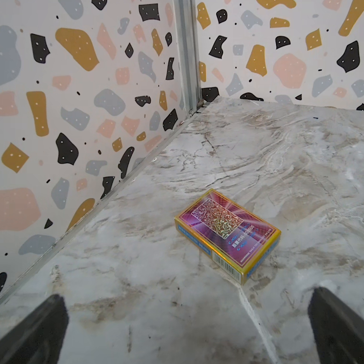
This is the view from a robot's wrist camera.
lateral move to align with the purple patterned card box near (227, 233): 4 centimetres right
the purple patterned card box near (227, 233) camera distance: 23 centimetres
